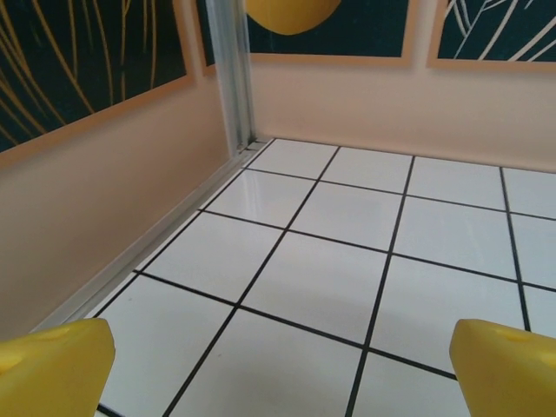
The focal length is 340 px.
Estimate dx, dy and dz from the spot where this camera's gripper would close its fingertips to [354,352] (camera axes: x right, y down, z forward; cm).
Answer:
(5.1, 6.1, 13.5)

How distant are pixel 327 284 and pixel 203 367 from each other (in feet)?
0.370

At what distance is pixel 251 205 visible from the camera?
37.9cm

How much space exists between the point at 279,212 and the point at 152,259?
13.5cm

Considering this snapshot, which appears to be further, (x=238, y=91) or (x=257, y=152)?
(x=238, y=91)

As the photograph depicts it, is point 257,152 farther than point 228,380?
Yes

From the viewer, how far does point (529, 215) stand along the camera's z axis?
1.103 ft

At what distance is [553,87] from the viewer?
382 millimetres

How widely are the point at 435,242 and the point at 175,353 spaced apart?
23.8cm

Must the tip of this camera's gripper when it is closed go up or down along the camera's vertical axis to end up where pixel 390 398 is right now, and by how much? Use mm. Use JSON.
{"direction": "down", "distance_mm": 78}

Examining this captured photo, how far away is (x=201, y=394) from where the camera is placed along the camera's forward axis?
0.694ft

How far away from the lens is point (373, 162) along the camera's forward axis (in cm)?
44.1

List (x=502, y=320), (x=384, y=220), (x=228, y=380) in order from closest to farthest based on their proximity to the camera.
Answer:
(x=228, y=380), (x=502, y=320), (x=384, y=220)

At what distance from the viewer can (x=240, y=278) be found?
291 mm

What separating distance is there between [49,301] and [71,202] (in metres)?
0.092

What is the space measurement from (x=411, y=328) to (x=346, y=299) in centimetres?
5.0

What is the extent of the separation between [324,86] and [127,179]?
29.6 centimetres

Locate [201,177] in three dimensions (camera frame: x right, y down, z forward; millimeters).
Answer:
(-108, -47, 495)

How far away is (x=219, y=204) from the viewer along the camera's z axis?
385 millimetres

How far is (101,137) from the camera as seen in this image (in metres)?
0.341

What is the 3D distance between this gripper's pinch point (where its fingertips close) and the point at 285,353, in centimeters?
15.1

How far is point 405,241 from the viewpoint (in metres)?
0.315

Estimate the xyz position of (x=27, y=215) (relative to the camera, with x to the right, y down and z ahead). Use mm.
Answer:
(-208, 5, 284)

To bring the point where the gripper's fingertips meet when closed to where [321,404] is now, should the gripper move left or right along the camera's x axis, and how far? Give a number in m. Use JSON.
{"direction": "right", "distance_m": 0.026}

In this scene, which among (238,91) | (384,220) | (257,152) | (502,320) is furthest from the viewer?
(238,91)

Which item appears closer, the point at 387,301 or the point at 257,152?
the point at 387,301

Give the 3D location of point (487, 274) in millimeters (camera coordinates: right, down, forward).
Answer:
(172, 52, 277)
